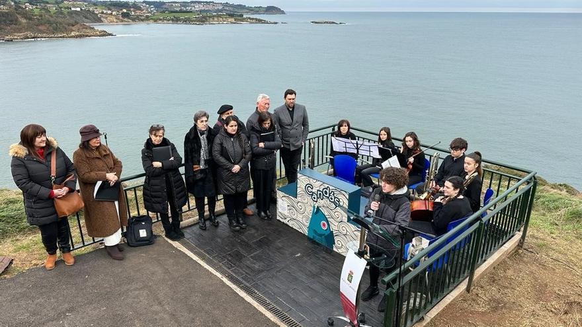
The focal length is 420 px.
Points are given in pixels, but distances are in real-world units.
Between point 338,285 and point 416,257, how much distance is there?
4.89ft

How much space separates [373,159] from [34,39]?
3298 inches

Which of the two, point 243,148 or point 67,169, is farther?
point 243,148

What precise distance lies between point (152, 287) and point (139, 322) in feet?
1.86

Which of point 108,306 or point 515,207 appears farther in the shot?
point 515,207

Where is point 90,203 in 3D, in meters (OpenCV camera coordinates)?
(-2.46, 0.50, 5.11)

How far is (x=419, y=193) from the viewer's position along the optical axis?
6.42m

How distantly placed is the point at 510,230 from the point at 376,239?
2410 mm

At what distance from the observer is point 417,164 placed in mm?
6727

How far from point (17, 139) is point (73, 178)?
20.4 m

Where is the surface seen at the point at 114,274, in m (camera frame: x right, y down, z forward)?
(-2.13, 1.34, 5.04)

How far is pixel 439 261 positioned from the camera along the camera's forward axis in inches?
174

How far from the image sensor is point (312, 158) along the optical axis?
7.51m

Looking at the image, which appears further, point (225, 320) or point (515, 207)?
point (515, 207)

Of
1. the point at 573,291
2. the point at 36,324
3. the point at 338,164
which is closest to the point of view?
the point at 36,324

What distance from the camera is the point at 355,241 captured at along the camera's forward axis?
5164 millimetres

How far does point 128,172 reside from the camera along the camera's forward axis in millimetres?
17250

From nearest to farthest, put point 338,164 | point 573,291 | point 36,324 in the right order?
1. point 36,324
2. point 573,291
3. point 338,164

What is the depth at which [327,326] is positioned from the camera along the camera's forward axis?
13.9 ft

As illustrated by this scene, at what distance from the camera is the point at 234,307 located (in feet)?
14.7

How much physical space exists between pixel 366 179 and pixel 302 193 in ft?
5.71

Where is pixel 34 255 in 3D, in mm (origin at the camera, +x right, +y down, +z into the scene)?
(-3416, 1225, 5551)

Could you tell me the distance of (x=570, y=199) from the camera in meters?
8.56
